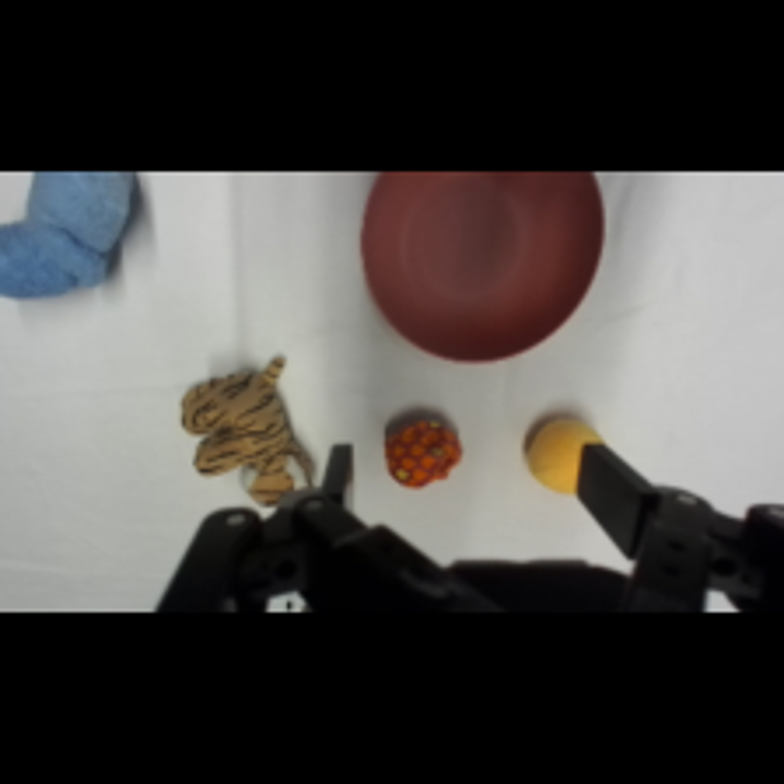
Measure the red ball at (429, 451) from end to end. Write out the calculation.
Real size: about 6.6 cm
Endpoints: (390, 471), (456, 438)
Size in pixels = sqrt((456 - 390)^2 + (471 - 438)^2) = 74 px
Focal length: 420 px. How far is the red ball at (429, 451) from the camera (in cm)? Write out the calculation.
Distance = focal length * real size / size in pixels = 420 * 6.6 / 74 = 37.5 cm
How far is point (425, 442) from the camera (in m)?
0.38
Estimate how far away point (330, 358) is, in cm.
39.8
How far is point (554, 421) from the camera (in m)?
0.39
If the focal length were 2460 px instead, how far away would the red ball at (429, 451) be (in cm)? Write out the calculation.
Distance = focal length * real size / size in pixels = 2460 * 6.6 / 74 = 219.4 cm
